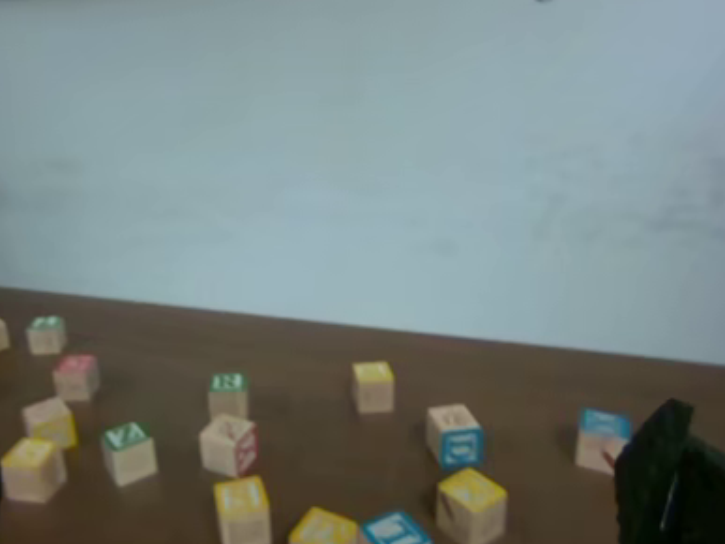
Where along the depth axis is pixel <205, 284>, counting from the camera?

Roughly 72.4 cm.

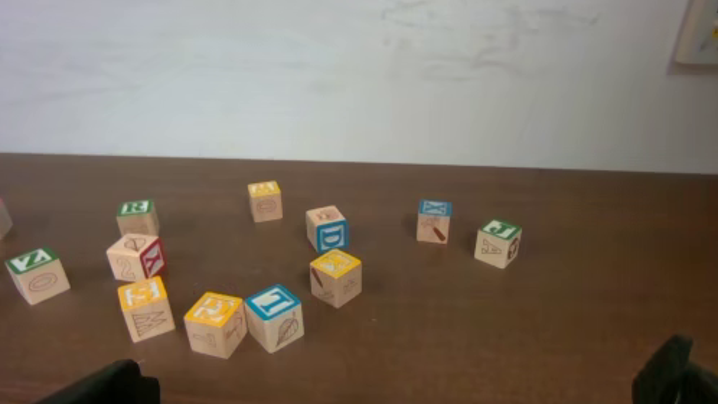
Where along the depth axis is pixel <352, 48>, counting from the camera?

Roughly 57.6 cm.

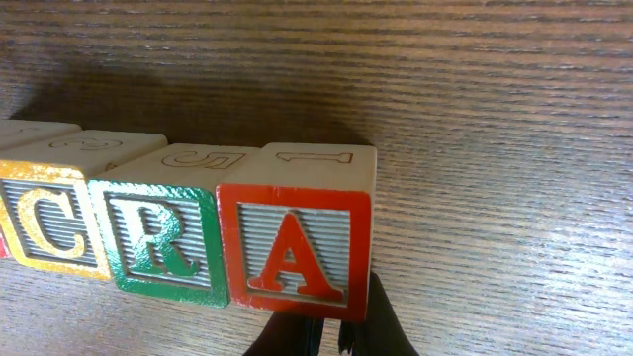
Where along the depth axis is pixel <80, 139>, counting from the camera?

Roughly 8.8 cm.

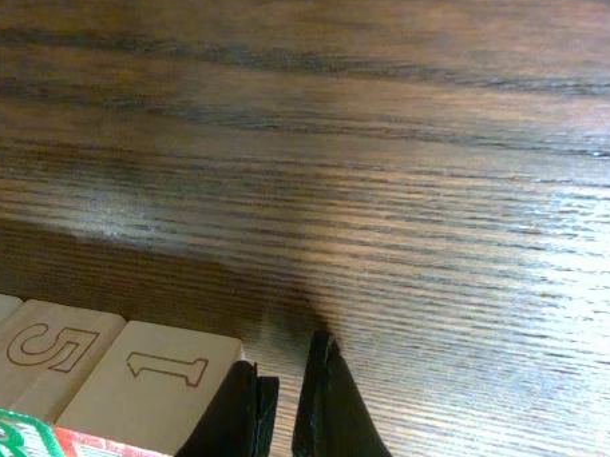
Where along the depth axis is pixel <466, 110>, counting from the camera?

Roughly 6.7 cm.

